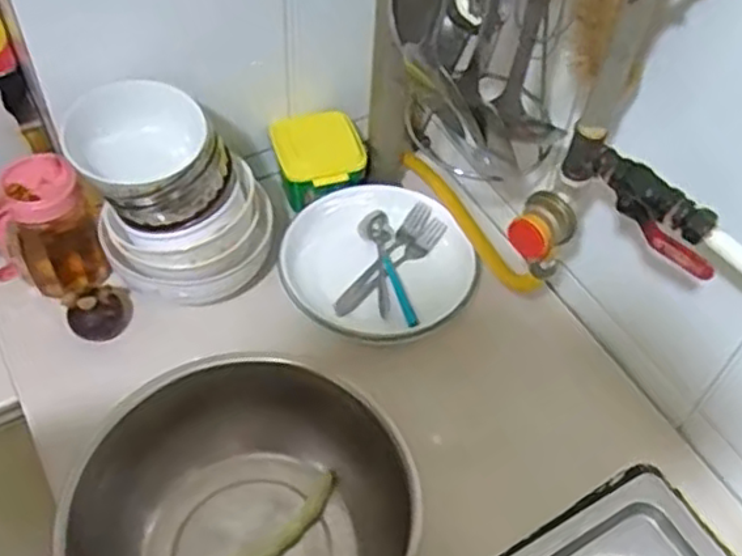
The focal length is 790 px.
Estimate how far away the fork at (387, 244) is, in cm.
85.8
